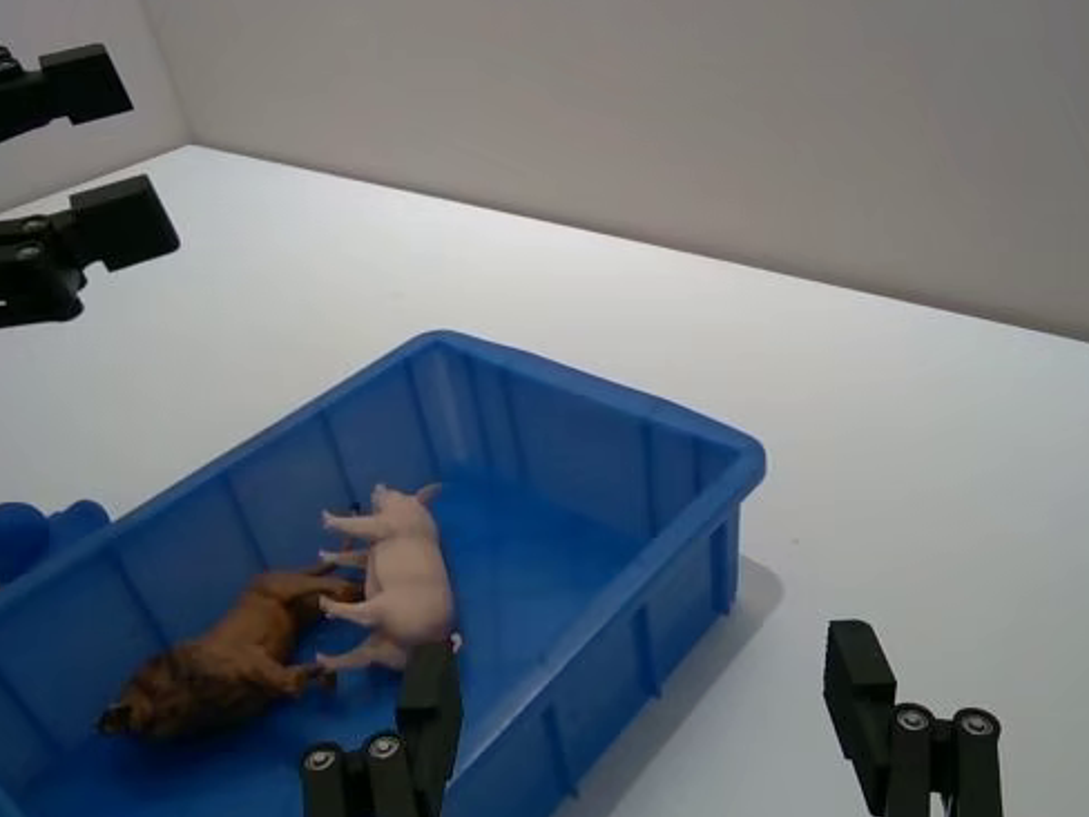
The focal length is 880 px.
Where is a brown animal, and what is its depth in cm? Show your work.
Location: (222, 668)
Edge pixels: (208, 630), (269, 709)
Size in the image = sqrt((269 - 208)^2 + (709 - 630)^2) = 100 px
Actual size ≈ 3.6 cm
Distance from the camera = focal length * actual size / size in the image = 880 * 3.6 / 100 = 31.7 cm
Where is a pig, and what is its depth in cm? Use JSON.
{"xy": [409, 577], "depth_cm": 33.4}
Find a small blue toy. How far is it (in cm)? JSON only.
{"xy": [7, 539], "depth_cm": 36.1}
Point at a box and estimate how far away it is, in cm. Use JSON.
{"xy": [599, 398], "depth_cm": 35.4}
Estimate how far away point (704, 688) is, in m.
0.319
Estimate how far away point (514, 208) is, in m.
0.694
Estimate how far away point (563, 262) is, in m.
0.611
